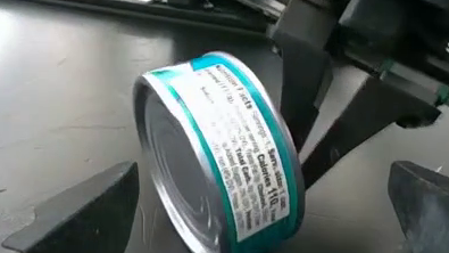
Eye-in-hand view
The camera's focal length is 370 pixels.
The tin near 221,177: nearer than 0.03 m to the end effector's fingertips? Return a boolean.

True

